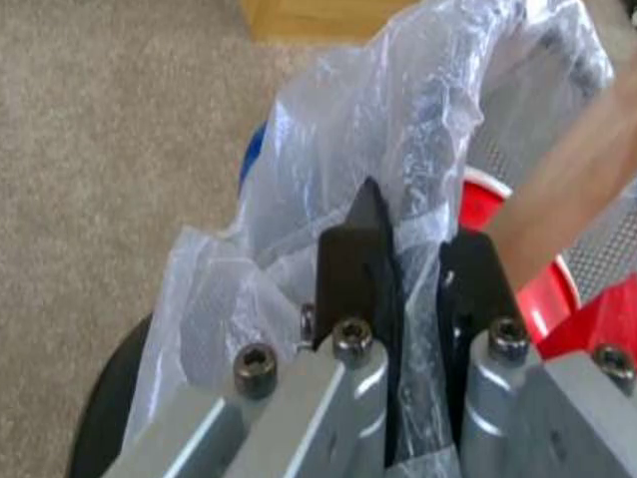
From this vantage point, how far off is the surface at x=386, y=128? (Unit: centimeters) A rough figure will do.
14
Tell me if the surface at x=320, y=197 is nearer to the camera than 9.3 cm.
no
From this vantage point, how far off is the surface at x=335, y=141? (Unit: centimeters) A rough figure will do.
15
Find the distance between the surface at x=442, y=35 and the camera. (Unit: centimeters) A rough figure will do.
13
